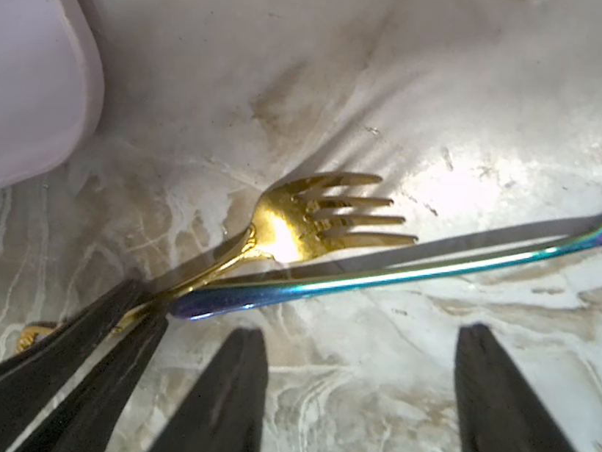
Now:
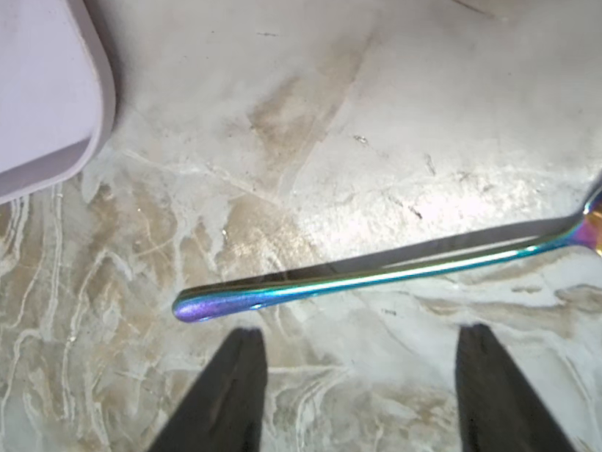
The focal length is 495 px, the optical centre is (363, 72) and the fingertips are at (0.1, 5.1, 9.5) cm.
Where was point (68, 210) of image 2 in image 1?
[54, 202]
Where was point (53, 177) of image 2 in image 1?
[37, 167]
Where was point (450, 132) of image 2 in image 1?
[471, 124]
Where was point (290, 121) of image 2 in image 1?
[295, 111]
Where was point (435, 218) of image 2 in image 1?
[452, 215]
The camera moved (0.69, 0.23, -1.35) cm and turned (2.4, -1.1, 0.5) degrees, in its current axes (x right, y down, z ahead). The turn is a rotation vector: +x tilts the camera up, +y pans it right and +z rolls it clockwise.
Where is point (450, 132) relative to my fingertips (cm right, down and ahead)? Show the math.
In image 1: (471, 124)
Lens distortion: small
Without the rotation = (471, 124) rotated by (-2.4, 1.1, -0.5) degrees = (482, 144)
Shift in x = 482 - 450 = 32 px
Pixels from centre = 482 - 363 = 119 px
Depth = (focal length · move right - pixels from centre · move ahead) / shift = (495 · 0.69 - 119 · (-1.35)) / 32 = (341.55 - (-160.65)) / 32 = 502.2 / 32 = 15.7 cm
Right of the camera = (x - centre x) · depth / focal length = (450 - 363) · 15.7 / 495 = 2.8 cm
Down from the camera = (y - centre y) · depth / focal length = (132 - 72) · 15.7 / 495 = 1.9 cm
Offset = (right, down, depth) - fingertips = (2.8, 1.9, 15.7) - (0.1, 5.1, 9.5) = (2.7, -3.2, 6.2) cm
Would closing now pinch that exact spot? no
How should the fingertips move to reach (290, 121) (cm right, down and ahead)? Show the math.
In image 1: (295, 111)
Lens distortion: small
Without the rotation = (295, 111) rotated by (-2.4, 1.1, -0.5) degrees = (305, 132)
Shift in x = 305 - 290 = 15 px
Pixels from centre = 305 - 363 = -58 px
Depth = (focal length · move right - pixels from centre · move ahead) / shift = (495 · 0.69 - (-58) · (-1.35)) / 15 = (341.55 - 78.3) / 15 = 263.25 / 15 = 17.6 cm
Right of the camera = (x - centre x) · depth / focal length = (290 - 363) · 17.6 / 495 = -2.6 cm
Down from the camera = (y - centre y) · depth / focal length = (121 - 72) · 17.6 / 495 = 1.7 cm
Offset = (right, down, depth) - fingertips = (-2.6, 1.7, 17.6) - (0.1, 5.1, 9.5) = (-2.7, -3.4, 8.1) cm
Would closing now pinch that exact spot? no
